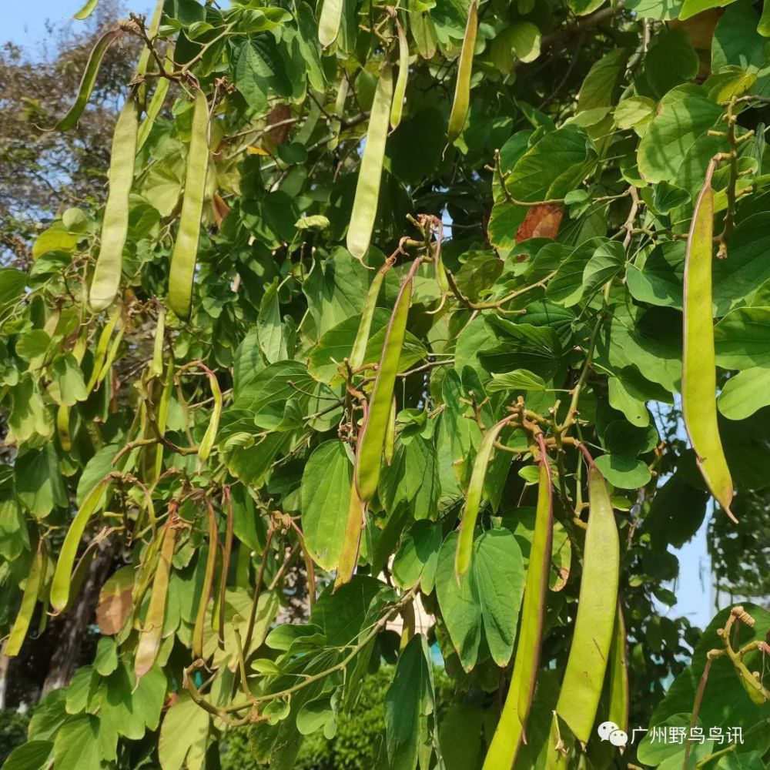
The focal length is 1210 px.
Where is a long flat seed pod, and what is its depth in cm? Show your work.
Position in the image: (703, 352)
Opposite edges: (709, 164), (734, 518)
Size in the image = √((734 − 709)² + (518 − 164)²) = 355 px
Real size ≈ 19.8 cm
Distance = focal length × real size ÷ size in the image = 1210 × 19.8 ÷ 355 = 67.5 cm
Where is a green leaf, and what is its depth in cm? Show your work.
Position in the image: (499, 589)
Opposite edges: (497, 529), (502, 664)
Size in the image = √((502 − 497)² + (664 − 529)²) = 135 px
Real size ≈ 9.4 cm
Distance = focal length × real size ÷ size in the image = 1210 × 9.4 ÷ 135 = 84.3 cm
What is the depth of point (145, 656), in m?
1.15
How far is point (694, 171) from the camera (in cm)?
87.9
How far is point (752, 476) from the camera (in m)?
1.07
